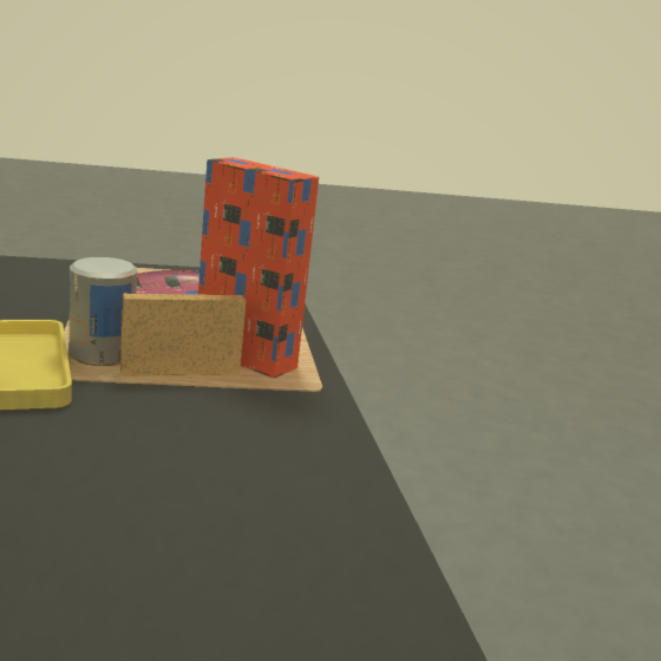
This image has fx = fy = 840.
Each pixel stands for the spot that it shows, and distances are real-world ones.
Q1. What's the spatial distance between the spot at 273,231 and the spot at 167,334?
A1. 165 millimetres

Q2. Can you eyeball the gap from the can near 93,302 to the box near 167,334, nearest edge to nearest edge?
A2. 11 millimetres

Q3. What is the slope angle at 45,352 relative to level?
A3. 0 deg

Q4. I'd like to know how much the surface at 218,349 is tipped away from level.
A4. 90 deg

